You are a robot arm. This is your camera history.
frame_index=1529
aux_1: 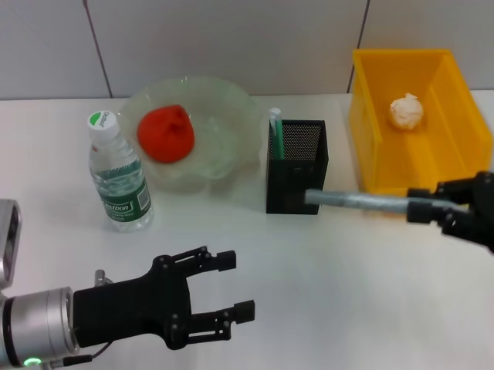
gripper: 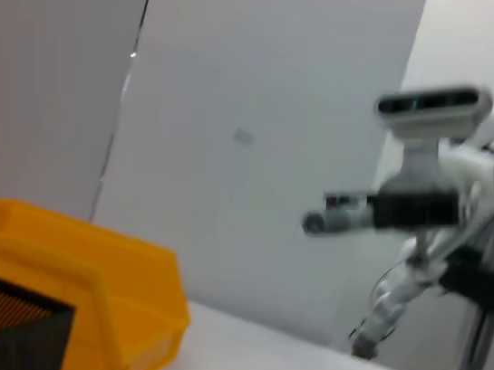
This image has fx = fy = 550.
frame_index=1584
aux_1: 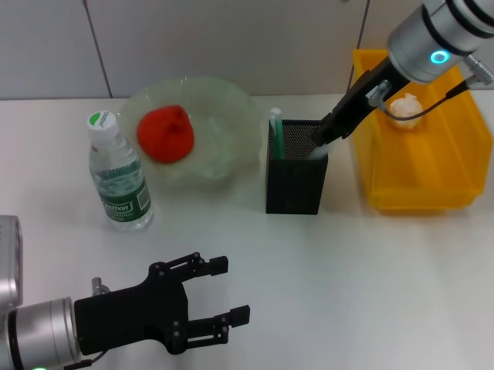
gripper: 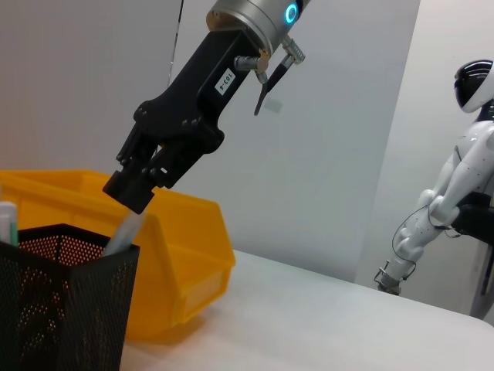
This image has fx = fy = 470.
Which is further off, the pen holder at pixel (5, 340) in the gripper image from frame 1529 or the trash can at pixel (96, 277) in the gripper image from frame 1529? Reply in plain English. The trash can is more distant.
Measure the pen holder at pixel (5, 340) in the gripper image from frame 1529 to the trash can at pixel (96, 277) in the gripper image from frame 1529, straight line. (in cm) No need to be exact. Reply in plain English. Just about 12 centimeters.
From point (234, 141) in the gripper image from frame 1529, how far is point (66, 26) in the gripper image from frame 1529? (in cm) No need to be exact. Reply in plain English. Best guess: 29 centimeters.
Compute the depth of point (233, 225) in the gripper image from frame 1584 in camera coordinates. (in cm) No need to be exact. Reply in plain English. Estimated at 86 centimeters.
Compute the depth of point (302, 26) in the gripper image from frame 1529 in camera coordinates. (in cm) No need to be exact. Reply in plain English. 82 centimeters from the camera.
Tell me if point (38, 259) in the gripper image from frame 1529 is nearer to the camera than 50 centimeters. yes
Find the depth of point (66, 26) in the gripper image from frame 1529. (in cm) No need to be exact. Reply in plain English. Estimated at 67 centimeters.
